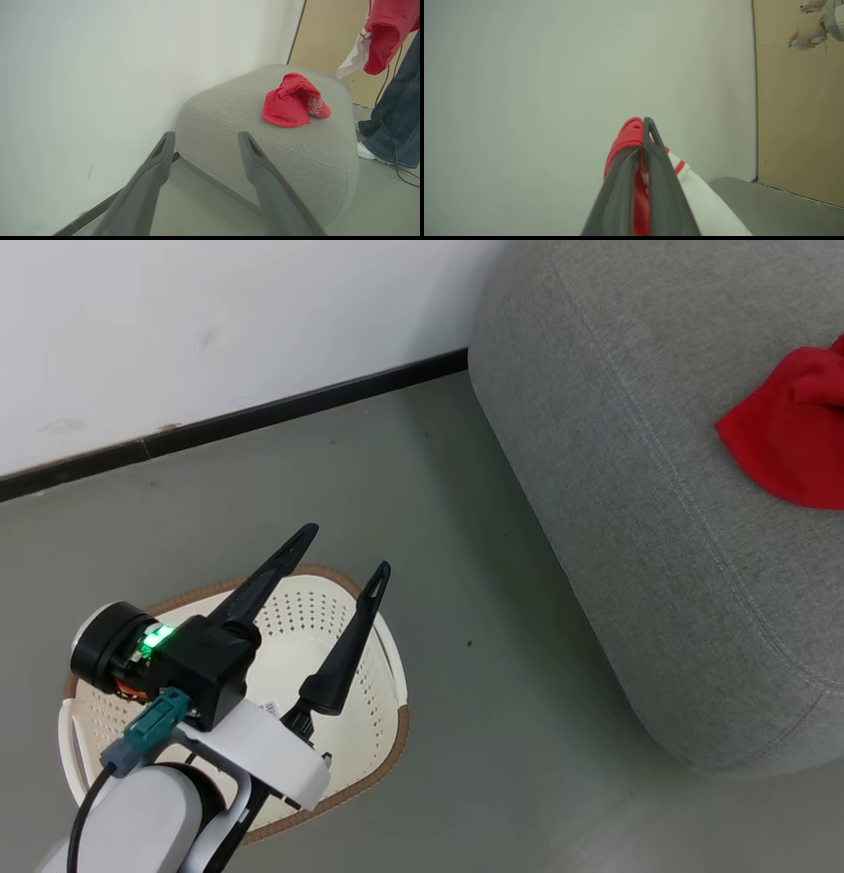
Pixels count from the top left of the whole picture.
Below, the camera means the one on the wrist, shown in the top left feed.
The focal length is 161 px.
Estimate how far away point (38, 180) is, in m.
0.356
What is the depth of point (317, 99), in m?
0.420
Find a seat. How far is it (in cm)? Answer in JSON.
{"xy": [230, 108], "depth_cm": 52.1}
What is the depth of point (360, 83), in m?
1.610
